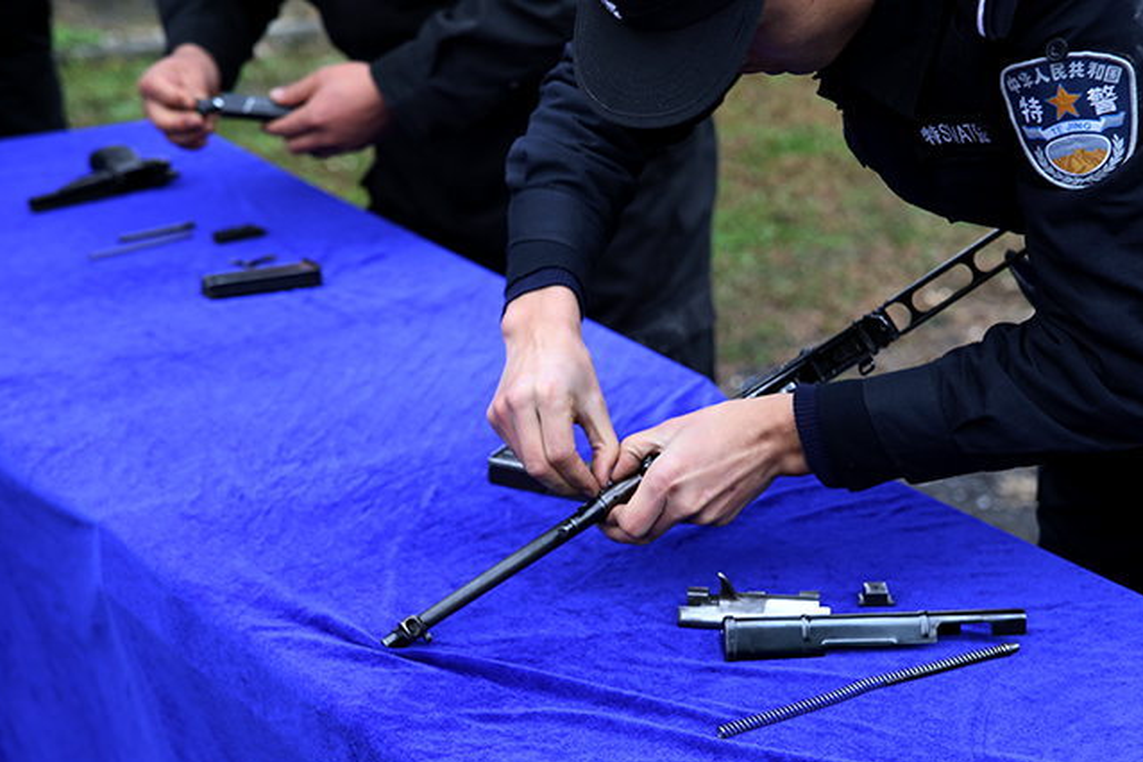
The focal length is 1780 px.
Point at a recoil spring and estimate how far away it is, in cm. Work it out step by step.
Pixel: (864, 689)
Endpoints: (718, 732), (1018, 643)
Size in pixels = √((1018 − 718)² + (732 − 643)²) = 313 px
Actual size ≈ 27.0 cm
Distance from the camera = focal length × actual size ÷ size in pixels = 1780 × 27.0 ÷ 313 = 153.5 cm
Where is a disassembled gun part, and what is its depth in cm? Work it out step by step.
Pixel: (852, 632)
Endpoints: (723, 643), (1024, 618)
Size in pixels = √((1024 − 723)² + (643 − 618)²) = 302 px
Actual size ≈ 27.0 cm
Distance from the camera = focal length × actual size ÷ size in pixels = 1780 × 27.0 ÷ 302 = 159.1 cm
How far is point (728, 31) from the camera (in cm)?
154.5
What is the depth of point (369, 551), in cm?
176.8
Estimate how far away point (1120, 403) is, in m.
1.523
